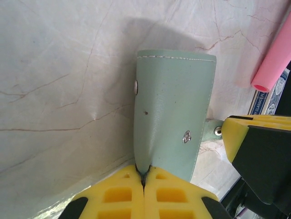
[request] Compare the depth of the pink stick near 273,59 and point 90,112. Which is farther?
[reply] The pink stick near 273,59.
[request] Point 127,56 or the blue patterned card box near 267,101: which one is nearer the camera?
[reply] Point 127,56.
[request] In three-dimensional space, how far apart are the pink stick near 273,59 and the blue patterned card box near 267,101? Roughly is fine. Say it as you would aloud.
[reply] Fifty-five millimetres.
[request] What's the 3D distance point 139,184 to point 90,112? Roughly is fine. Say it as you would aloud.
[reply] Thirty-seven millimetres.
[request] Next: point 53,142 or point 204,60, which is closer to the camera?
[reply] Point 53,142.
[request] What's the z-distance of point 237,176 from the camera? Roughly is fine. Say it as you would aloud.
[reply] Three hundred twenty-four millimetres.
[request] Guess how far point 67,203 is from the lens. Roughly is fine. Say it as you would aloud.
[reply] Eighty-five millimetres.
